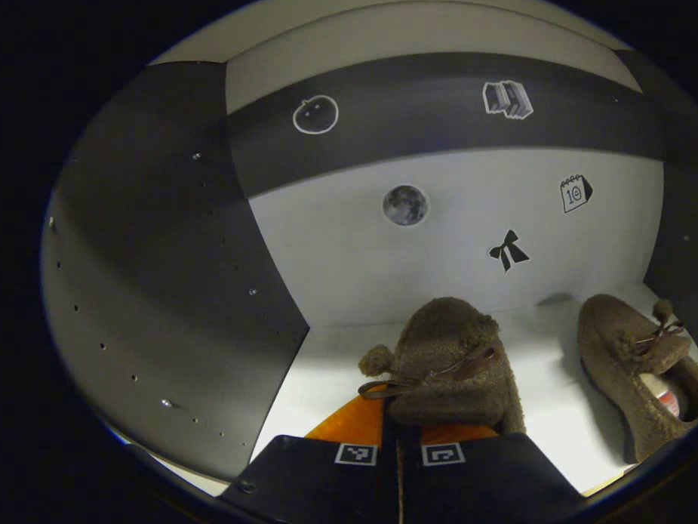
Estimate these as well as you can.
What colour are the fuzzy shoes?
The fuzzy shoes are brown.
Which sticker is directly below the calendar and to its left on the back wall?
The black bow sticker is below and to the left of the calendar.
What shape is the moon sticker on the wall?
The moon sticker is round.
From where the camera is, is the white shelf @ x=310, y=370 the more distant one compared to the back wall @ x=446, y=242? Return a boolean.
true
